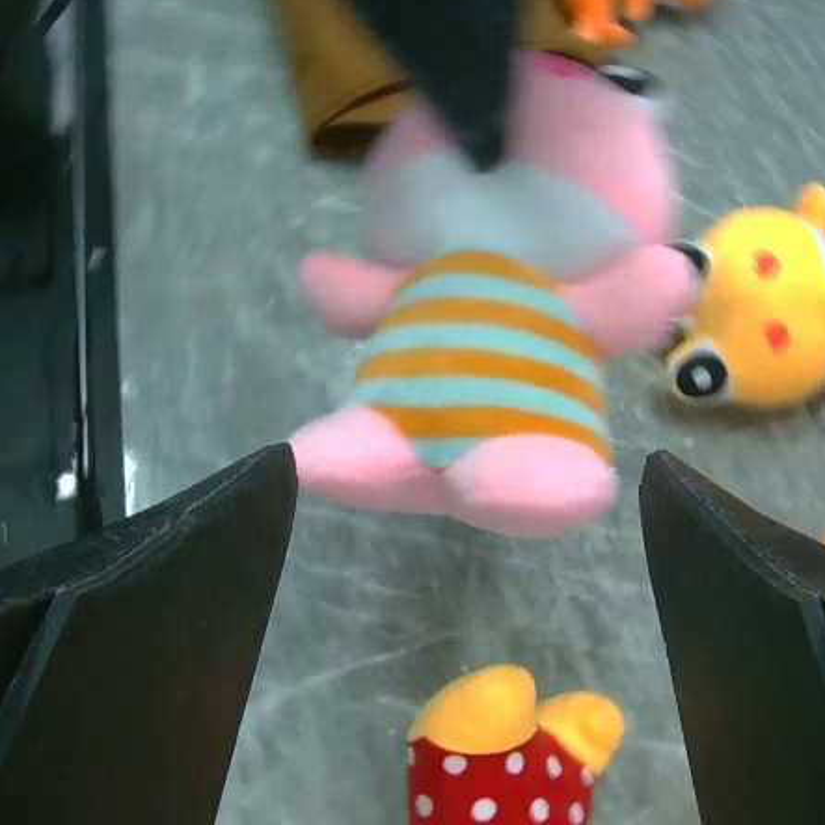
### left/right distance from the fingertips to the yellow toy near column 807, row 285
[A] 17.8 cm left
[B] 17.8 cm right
B

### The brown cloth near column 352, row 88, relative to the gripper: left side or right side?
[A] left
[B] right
A

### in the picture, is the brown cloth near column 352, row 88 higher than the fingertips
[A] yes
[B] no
A

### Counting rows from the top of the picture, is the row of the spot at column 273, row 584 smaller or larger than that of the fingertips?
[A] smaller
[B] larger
B

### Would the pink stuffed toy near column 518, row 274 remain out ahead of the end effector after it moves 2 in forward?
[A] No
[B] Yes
B

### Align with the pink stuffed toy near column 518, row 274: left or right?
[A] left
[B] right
B

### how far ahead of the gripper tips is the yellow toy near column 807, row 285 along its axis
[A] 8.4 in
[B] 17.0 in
A

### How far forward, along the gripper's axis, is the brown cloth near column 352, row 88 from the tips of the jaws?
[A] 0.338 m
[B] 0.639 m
A

